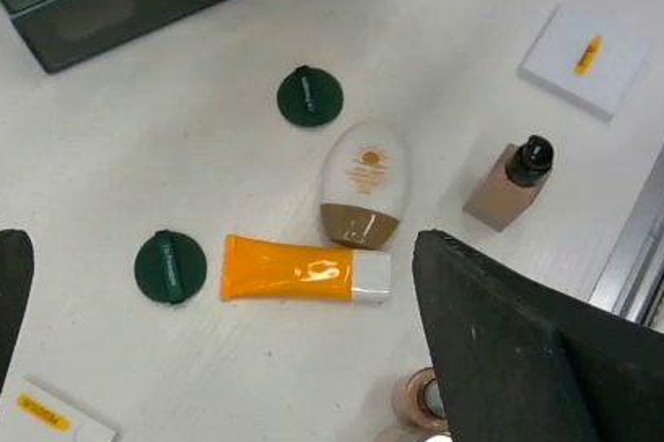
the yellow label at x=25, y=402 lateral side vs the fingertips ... left
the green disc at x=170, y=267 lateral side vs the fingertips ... left
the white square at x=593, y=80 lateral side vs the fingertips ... right
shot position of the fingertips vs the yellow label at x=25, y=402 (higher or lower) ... higher
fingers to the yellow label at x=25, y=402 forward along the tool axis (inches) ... 2.5
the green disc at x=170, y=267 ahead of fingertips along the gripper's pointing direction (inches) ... 5.9
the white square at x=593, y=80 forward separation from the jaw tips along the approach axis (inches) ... 11.0
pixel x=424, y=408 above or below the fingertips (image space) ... below
